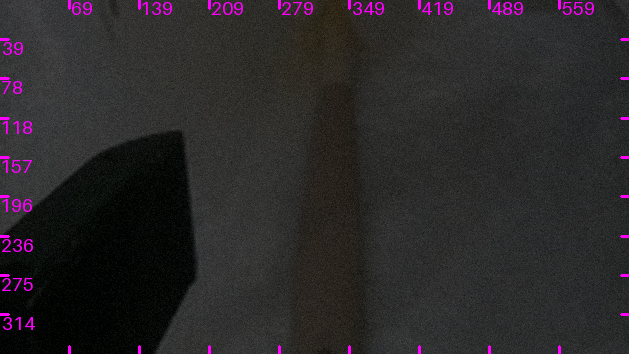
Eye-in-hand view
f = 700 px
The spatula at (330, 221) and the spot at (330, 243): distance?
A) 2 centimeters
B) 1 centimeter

B

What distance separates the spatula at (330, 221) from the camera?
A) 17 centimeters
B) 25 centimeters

B

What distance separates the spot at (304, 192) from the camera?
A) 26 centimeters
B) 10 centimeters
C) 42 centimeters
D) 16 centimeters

A

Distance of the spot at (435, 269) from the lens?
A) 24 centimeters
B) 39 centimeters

A

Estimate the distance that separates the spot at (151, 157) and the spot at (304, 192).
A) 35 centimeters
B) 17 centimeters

B

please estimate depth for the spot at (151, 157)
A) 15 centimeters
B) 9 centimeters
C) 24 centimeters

B

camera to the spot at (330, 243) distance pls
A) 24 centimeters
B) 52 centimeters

A

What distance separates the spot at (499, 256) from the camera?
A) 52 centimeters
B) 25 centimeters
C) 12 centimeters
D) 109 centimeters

B

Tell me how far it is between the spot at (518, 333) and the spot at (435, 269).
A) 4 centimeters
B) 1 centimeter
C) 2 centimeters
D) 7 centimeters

A

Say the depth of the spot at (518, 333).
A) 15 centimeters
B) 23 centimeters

B

